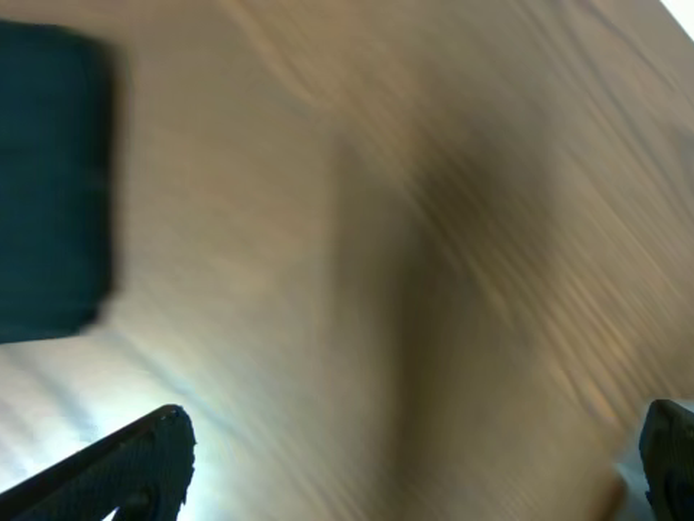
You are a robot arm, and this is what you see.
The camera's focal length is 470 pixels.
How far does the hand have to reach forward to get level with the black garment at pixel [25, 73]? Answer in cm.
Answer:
20.6 cm along the approach axis.
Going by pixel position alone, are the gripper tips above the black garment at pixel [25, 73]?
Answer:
No.
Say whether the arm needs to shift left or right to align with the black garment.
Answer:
Easy: left.
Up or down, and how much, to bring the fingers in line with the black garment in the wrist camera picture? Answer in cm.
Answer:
Just 5.2 cm up.
